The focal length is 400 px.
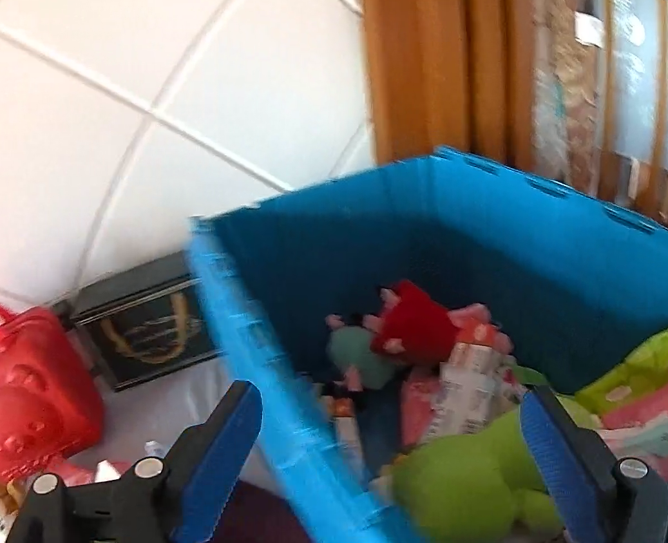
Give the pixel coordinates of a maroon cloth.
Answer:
[261, 536]

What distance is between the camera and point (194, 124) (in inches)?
26.29

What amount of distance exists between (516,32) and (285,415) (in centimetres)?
98.3

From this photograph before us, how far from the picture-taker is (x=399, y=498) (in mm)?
293

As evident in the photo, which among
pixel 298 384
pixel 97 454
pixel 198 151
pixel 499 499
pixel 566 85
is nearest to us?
pixel 298 384

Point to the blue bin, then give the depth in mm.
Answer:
(518, 246), 481 mm

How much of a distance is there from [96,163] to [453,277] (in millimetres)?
657

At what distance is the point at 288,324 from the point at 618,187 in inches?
54.61

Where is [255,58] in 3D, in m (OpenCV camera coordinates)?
(-0.161, -0.403, 0.670)

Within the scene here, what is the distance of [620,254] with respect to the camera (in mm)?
345

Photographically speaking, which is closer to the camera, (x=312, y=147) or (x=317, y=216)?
(x=317, y=216)

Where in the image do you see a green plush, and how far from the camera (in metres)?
(467, 484), 0.265 metres

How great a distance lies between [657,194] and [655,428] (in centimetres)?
123.7

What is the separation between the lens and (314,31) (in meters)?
0.697

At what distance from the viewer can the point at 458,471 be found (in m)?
0.276

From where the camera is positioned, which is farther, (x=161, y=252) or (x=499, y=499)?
(x=161, y=252)

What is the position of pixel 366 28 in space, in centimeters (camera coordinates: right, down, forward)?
(5.0, -47.7, 67.2)

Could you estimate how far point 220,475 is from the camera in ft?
0.283

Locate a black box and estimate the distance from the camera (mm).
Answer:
(145,336), 617 mm

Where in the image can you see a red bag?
(9, 400)

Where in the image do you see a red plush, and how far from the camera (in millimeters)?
(415, 323), 484 millimeters

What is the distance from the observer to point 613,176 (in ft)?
3.863

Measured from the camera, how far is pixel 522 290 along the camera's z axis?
1.620 ft
